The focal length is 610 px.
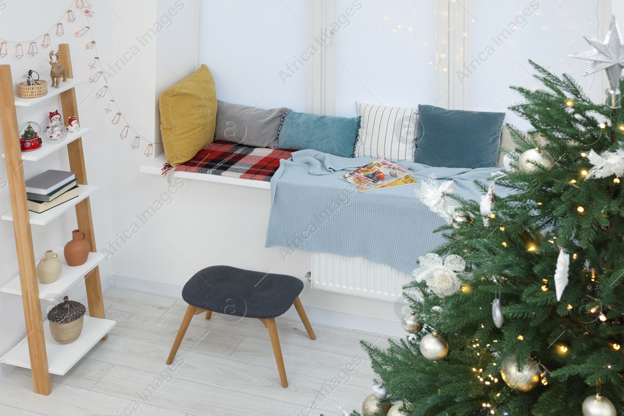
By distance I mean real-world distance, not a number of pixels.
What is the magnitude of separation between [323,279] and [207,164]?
0.76 metres

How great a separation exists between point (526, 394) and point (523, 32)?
2.02m

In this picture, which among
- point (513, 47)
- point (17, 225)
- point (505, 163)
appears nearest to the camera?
point (505, 163)

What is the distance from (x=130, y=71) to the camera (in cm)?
286

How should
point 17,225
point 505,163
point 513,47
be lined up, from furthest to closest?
point 513,47
point 17,225
point 505,163

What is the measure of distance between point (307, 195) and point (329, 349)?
2.36ft

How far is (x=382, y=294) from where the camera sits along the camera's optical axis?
2663 millimetres

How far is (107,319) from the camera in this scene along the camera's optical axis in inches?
111

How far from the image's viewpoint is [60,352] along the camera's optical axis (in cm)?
251

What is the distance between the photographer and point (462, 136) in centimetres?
267

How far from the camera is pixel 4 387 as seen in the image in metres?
2.45

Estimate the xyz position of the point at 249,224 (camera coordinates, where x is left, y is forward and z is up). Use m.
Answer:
(0.30, 2.91, -0.08)

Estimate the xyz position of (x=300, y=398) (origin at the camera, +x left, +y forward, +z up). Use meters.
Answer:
(0.05, 2.42, -0.77)

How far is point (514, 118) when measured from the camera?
2744mm

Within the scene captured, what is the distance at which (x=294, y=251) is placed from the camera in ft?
9.36

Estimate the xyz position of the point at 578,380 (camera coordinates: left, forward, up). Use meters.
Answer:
(-0.43, 0.98, -0.28)

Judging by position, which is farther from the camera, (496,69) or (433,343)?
(496,69)

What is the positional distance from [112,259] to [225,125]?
3.08 ft

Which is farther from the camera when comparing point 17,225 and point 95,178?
point 95,178

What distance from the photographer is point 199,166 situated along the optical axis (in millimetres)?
2809

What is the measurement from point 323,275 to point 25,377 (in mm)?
1319

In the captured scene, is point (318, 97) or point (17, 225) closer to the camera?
point (17, 225)

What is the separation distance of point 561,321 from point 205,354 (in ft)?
6.46
